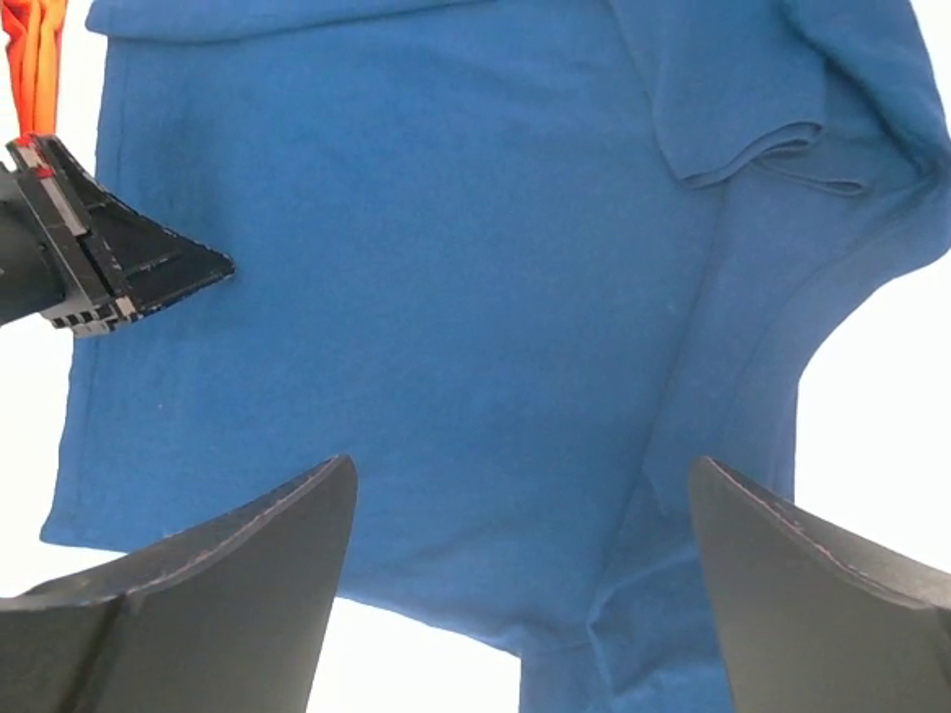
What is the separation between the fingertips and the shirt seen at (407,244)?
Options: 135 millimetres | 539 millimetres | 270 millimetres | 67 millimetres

270 millimetres

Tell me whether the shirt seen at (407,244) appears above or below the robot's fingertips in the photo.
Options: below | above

above

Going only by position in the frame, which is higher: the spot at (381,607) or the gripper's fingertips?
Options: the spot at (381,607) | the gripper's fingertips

the gripper's fingertips

